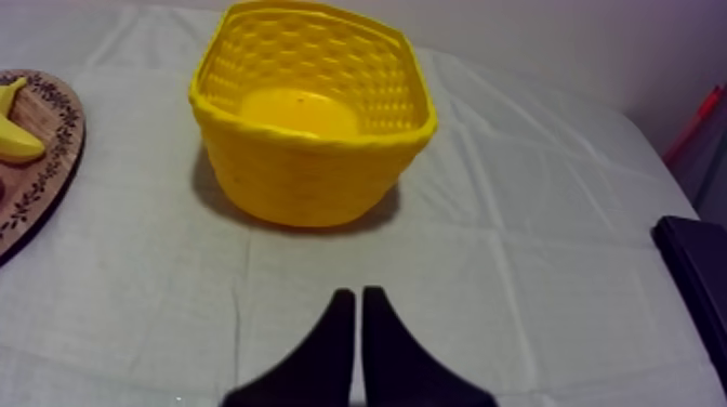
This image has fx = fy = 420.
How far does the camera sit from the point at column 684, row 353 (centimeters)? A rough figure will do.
35
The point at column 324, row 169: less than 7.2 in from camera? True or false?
False
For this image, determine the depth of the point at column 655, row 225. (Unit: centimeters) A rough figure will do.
50
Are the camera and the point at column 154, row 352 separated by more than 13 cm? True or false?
True
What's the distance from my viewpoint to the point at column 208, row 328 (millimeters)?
251
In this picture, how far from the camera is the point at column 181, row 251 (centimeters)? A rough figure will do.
28
